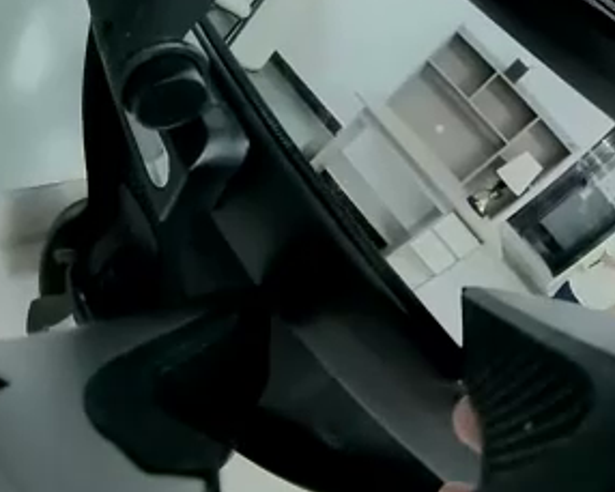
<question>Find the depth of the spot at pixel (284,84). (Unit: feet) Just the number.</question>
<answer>6.4</answer>
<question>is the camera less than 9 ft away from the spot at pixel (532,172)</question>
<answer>yes</answer>
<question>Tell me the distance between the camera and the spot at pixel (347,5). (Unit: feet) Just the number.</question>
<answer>5.0</answer>
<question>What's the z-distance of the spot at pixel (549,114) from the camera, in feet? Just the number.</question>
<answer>4.1</answer>
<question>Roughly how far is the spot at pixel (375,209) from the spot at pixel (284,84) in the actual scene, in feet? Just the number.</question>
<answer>3.3</answer>
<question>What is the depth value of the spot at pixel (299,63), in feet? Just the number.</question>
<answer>5.9</answer>
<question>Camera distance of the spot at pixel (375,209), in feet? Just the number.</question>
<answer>6.2</answer>
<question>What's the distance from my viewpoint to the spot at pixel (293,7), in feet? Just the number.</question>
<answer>4.7</answer>
